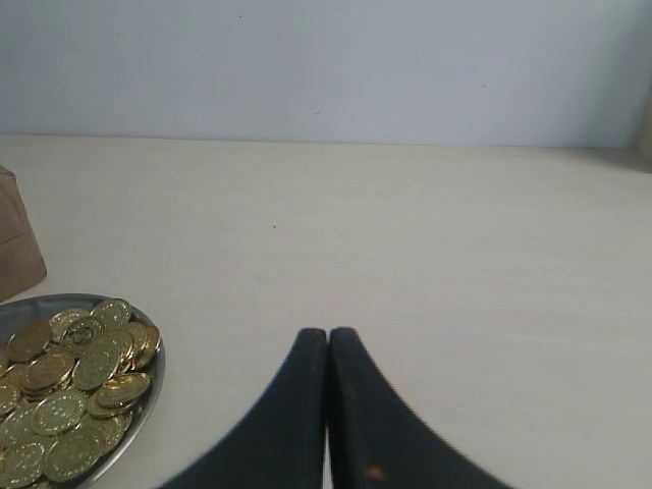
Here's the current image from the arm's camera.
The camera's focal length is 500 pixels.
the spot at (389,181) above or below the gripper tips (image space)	Above
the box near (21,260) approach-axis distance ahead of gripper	11.4 in
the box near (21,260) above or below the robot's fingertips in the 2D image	Above
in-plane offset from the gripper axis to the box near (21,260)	Left: 9.9 in and down: 4.1 in
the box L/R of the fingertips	Left
